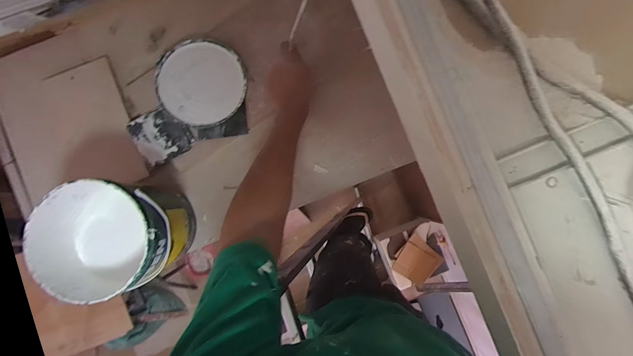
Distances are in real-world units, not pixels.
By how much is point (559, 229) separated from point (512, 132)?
0.525 feet

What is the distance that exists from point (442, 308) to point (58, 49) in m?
2.027

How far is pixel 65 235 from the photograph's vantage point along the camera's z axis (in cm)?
45.1

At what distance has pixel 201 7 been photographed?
0.605m

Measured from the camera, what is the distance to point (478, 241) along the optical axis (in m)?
0.416

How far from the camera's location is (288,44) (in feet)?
1.950

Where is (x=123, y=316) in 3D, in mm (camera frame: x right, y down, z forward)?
(-788, 563, 1334)

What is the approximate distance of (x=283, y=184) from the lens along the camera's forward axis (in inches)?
18.28

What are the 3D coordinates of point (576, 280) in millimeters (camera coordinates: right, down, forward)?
(376, 149, 474)

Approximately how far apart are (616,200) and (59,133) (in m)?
0.908

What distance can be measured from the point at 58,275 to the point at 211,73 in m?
0.403

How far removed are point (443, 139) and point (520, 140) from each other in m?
0.137

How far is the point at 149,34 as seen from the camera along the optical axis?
1.970 ft

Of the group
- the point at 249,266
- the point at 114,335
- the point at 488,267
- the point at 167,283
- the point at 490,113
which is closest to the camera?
the point at 249,266

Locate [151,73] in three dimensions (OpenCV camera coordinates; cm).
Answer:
(-29.4, -18.6, 58.3)

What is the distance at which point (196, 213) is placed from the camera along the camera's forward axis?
616 millimetres

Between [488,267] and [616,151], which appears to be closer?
[488,267]

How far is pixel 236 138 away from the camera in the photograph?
0.622 metres

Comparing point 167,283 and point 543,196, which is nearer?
point 543,196

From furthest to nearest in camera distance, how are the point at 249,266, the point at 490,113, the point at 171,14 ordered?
the point at 171,14 → the point at 490,113 → the point at 249,266

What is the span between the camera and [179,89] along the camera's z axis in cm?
58.7

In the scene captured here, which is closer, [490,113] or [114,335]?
[490,113]

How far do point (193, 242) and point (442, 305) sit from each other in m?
1.725
